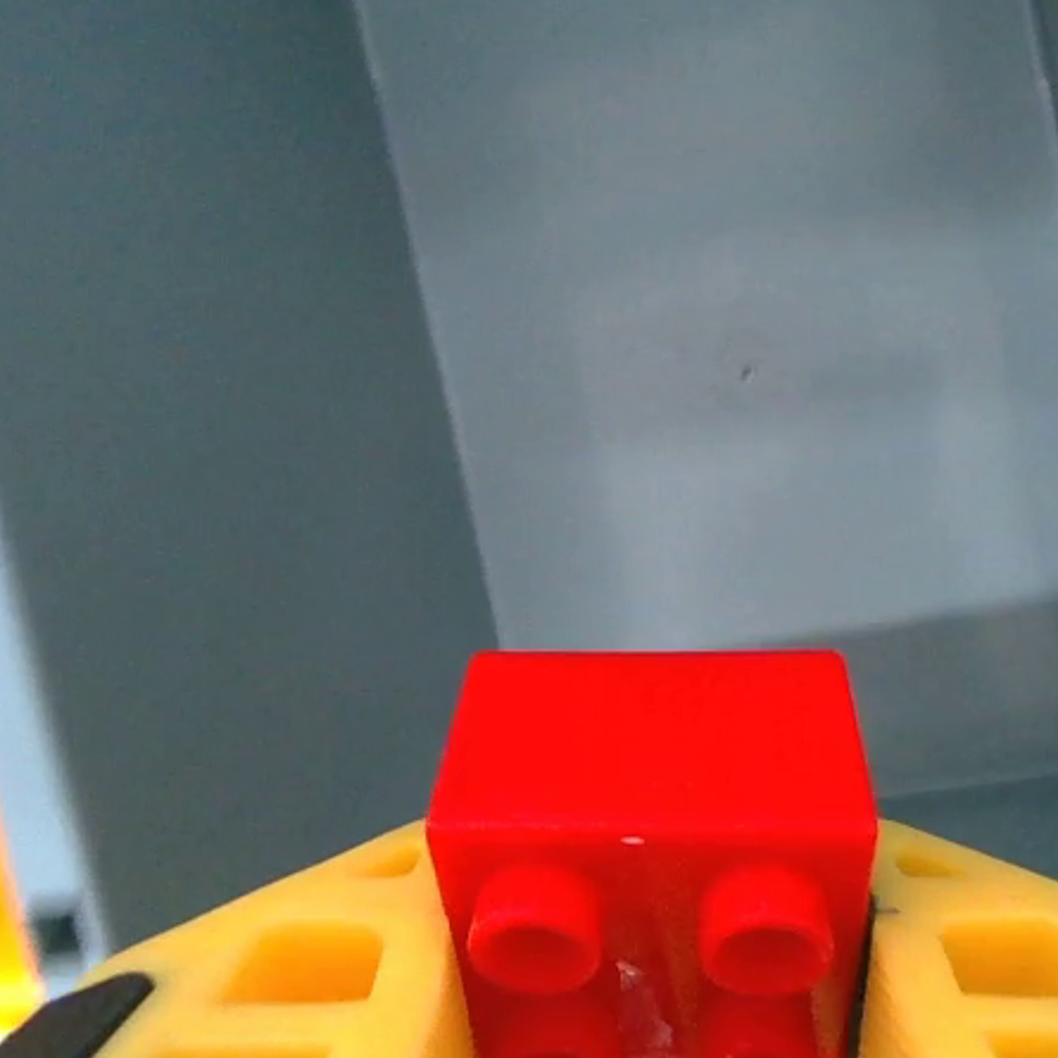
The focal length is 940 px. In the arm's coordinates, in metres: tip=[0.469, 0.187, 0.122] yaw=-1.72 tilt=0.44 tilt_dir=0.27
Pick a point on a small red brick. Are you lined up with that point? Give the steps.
Small red brick: pixel (652, 814)
Where the gripper would land: (662, 871)
Offset right in the image ≈ 0.005 m
Offset up in the image ≈ 0.017 m
Image right, in the arm's axes = (cos(yaw), sin(yaw)) = (cos(-1.72), sin(-1.72)) = (-0.149, -0.989)
Image up, in the arm's axes = (-sin(yaw), cos(yaw)) = (0.989, -0.149)
Move = offset right × image right + offset up × image up = 0.005 × (-0.149, -0.989) + 0.017 × (0.989, -0.149) = (0.016, -0.007) m
New position = tip + move = (0.469, 0.187) + (0.016, -0.007) = (0.485, 0.180) m
Distance to move = √(0.016² + (-0.007)²) = 0.017 m
Lined up (within 0.02 m)? 0.017 < 0.02, so yes
